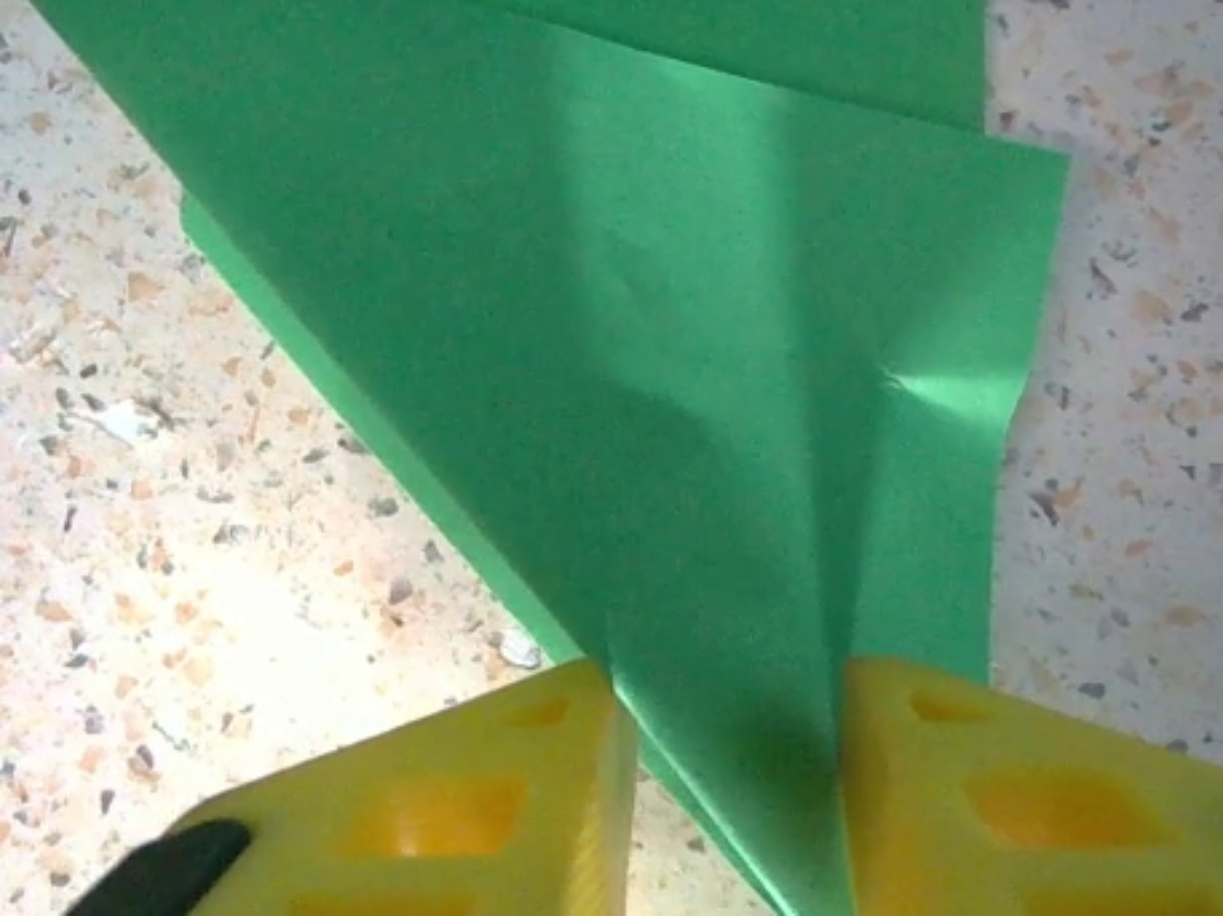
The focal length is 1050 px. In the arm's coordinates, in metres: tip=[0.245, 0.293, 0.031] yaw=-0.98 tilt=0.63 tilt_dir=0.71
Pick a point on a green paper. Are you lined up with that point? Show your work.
Green paper: at (678, 325)
Going straight down, the gripper lands at: (741, 700)
Offset right in the picture ≈ -0.005 m
Offset up in the picture ≈ 0.035 m
Picture right, in the arm's axes = (cos(yaw), sin(yaw)) = (cos(-0.98), sin(-0.98)) = (0.557, -0.830)
Picture up, in the arm's axes = (-sin(yaw), cos(yaw)) = (0.830, 0.557)
Move = offset right × picture right + offset up × picture up = -0.005 × (0.557, -0.830) + 0.035 × (0.830, 0.557) = (0.026, 0.024) m
Target = tip + move = (0.245, 0.293) + (0.026, 0.024) = (0.271, 0.317) m
Distance to move = √(0.026² + 0.024²) = 0.035 m
Lined up (within 0.02 m)? 0.035 ≥ 0.02, so no
